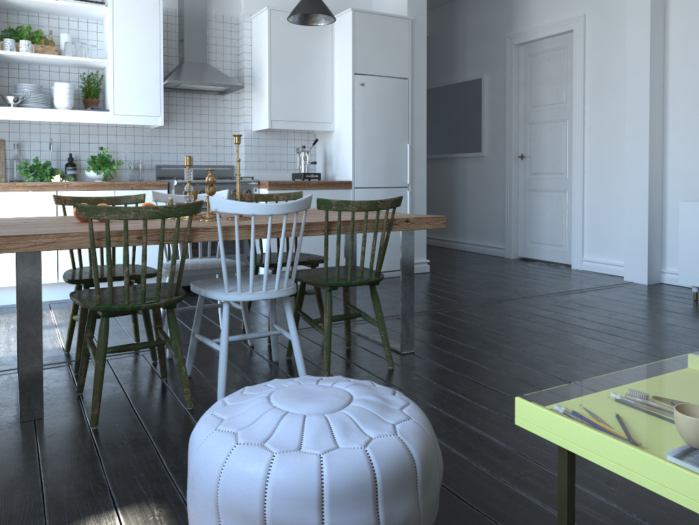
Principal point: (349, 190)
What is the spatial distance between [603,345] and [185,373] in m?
2.21

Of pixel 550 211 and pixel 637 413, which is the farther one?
pixel 637 413

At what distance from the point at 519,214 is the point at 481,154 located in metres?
0.87

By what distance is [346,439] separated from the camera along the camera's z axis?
1299 millimetres

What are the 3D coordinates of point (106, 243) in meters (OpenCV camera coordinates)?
(-0.89, 0.19, 2.19)

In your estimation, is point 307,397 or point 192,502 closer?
point 192,502

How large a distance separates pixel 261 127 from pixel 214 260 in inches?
82.8

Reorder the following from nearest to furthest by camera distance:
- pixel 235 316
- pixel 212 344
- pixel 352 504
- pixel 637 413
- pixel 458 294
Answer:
pixel 352 504, pixel 212 344, pixel 235 316, pixel 458 294, pixel 637 413

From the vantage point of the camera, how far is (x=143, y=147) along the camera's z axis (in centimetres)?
518

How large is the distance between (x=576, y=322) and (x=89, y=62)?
400cm

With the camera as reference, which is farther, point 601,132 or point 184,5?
point 601,132

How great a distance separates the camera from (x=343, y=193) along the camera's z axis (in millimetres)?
5203

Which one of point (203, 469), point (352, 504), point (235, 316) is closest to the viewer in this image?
point (352, 504)

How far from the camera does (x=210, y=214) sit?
9.94 feet

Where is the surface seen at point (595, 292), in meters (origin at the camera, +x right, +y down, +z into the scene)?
(1.93, 0.80, 4.72)

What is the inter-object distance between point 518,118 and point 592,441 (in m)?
5.73

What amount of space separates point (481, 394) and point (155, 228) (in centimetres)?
151

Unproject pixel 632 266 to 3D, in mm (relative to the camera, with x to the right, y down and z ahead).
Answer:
(2438, 656, 5179)

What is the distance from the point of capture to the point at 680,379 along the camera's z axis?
6.55 meters

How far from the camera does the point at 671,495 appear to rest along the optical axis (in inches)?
42.7

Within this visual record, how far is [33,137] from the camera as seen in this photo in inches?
187

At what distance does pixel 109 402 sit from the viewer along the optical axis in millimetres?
2448

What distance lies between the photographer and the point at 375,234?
2775 millimetres
